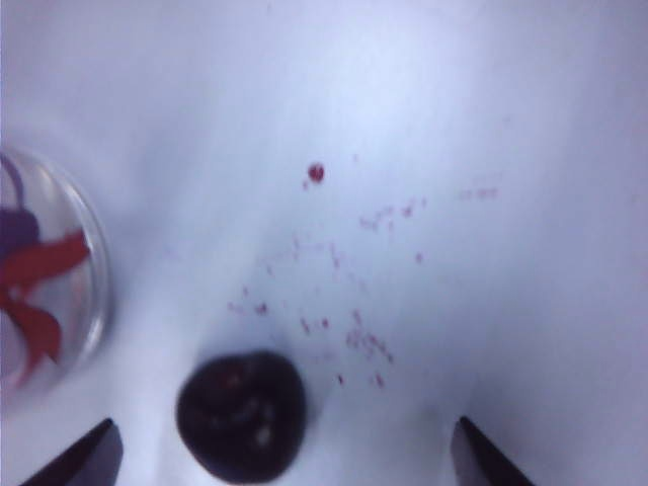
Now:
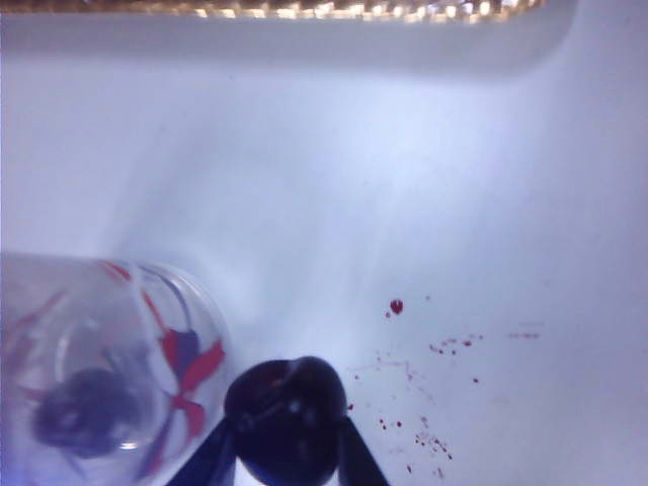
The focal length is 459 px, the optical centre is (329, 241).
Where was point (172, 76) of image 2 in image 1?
out of view
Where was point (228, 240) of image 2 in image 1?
[91, 107]
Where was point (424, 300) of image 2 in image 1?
[352, 160]
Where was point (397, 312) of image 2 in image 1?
[317, 180]
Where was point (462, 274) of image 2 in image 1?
[396, 123]
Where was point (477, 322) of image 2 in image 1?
[418, 183]
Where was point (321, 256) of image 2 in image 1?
[214, 117]
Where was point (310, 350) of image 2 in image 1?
[208, 242]
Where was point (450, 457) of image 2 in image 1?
[389, 357]
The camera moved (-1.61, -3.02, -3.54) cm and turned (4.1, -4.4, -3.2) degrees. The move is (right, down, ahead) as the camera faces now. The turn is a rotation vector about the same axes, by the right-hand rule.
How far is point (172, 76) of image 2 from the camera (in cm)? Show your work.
Same point in image 1: out of view, so can't triangulate
Depth ≈ 17.7 cm
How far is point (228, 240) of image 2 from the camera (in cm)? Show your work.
Same point in image 1: (91, 107)
Lens distortion: small
Corrected for the turn = (91, 107) rotated by (-4.1, 4.4, 3.2) degrees = (144, 135)
Disparity in y = 135 - 240 = -105 px
Pixels from centre = 135 - 241 = -106 px
Depth = (focal length × move down - pixels from centre × move ahead) / disparity = (459 × (-3.02) - (-106) × (-3.54)) / (-105) = (-1386.18 - 375.24) / (-105) = -1761.42 / (-105) = 16.8 cm
